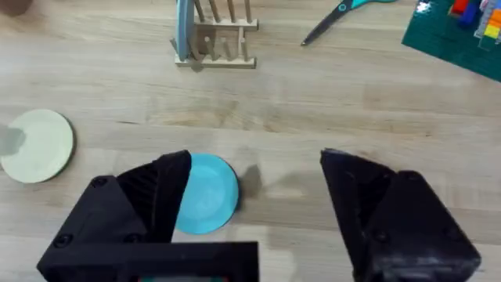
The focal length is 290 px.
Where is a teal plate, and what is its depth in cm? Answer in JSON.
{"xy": [209, 200], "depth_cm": 41.2}
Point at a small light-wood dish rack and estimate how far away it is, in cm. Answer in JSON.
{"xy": [211, 59], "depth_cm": 44.9}
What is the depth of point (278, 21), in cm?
47.3
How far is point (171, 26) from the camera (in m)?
0.481
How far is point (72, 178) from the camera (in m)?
0.435
